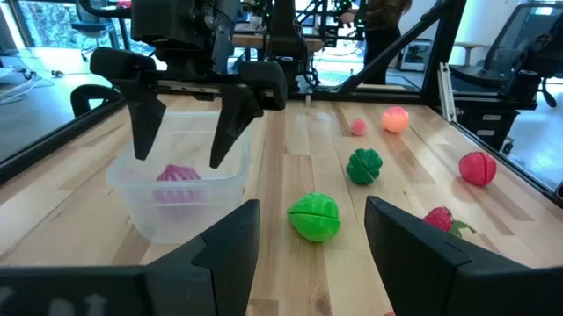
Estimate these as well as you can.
**If a wipe transition reveals the image starting from the left edge, is the gripper revealed before or after the round red toy fruit located at (478, 163)?**
before

**Would shoving the dark green toy pepper located at (366, 162) rightward bring it closer to the middle of the picture?**
no

**In the camera view, is neither 'the gripper is right of the dark green toy pepper located at (366, 162)' nor 'the dark green toy pepper located at (366, 162) is left of the gripper' false?**
no

